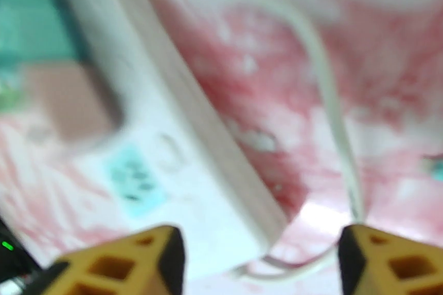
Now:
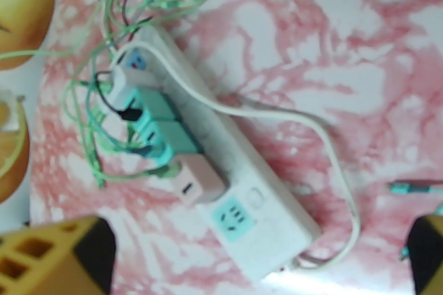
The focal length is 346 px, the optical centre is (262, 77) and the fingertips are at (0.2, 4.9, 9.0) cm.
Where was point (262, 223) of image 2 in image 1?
[180, 203]
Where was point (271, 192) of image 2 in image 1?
[195, 151]
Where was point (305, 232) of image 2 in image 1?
[256, 233]
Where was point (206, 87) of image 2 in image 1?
out of view
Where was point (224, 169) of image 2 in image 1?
[117, 91]
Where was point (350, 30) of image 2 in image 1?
out of view
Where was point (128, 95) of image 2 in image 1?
out of view
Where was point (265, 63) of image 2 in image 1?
out of view
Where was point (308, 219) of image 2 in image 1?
[265, 201]
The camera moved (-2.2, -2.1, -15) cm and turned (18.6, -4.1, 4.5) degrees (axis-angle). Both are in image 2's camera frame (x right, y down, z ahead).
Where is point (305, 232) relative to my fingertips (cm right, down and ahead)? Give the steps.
In image 1: (256, 233)
Lens distortion: small
Corrected for the turn = (256, 233) rotated by (-18.6, 4.1, -4.5) degrees = (303, 398)
Disparity in y = 398 - 232 = 166 px
Pixels from centre = 398 - 77 = 321 px
Depth = (focal length * move down - pixels from centre * move ahead) / disparity = (346 * (-2.1) - 321 * (-15)) / 166 = (-726.6 - (-4815)) / 166 = 4088.4 / 166 = 24.6 cm
Right of the camera: about 3.4 cm
Down from the camera: about 12.0 cm
From the fingertips = (right, down, depth) - fingertips = (3.4, 12.0, 24.6) - (0.2, 4.9, 9.0) = (3.2, 7.1, 15.6) cm
Would the fingertips close on that exact spot? no
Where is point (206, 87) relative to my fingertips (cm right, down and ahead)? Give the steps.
In image 1: out of view, so can't triangulate
Depth by eye: about 34.6 cm
Right of the camera = (x - centre x) * depth / focal length = (206 - 262) * 34.6 / 346 = -5.6 cm
Down from the camera = (y - centre y) * depth / focal length = (87 - 77) * 34.6 / 346 = 1.0 cm
From the fingertips = (right, down, depth) - fingertips = (-5.6, 1.0, 34.6) - (0.2, 4.9, 9.0) = (-5.8, -3.9, 25.6) cm
Would the fingertips close on that exact spot? no
